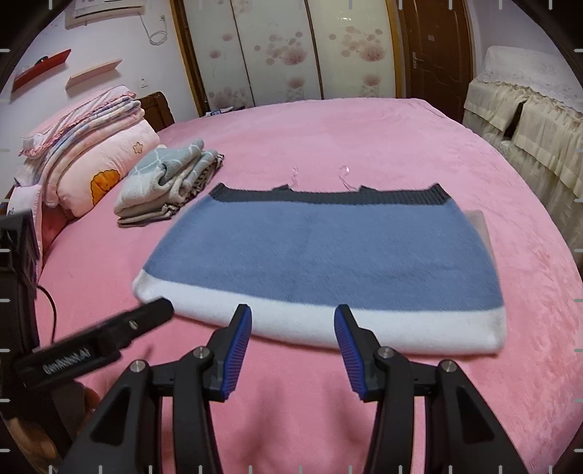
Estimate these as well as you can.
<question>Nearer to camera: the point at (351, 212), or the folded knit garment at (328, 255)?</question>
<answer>Going with the folded knit garment at (328, 255).</answer>
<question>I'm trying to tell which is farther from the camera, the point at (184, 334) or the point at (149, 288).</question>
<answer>The point at (149, 288), by depth.</answer>
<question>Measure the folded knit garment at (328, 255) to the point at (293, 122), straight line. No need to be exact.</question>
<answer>About 76 centimetres.</answer>
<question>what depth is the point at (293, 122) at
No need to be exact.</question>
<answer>Around 80 centimetres.</answer>
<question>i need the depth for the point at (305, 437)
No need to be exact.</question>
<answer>That's 13 centimetres.</answer>
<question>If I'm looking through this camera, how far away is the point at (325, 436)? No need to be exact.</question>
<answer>The point at (325, 436) sits about 13 centimetres away.</answer>
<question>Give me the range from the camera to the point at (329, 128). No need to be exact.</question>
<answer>Maybe 65 centimetres.</answer>
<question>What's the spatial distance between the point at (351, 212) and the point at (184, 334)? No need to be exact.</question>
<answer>Close to 26 centimetres.</answer>
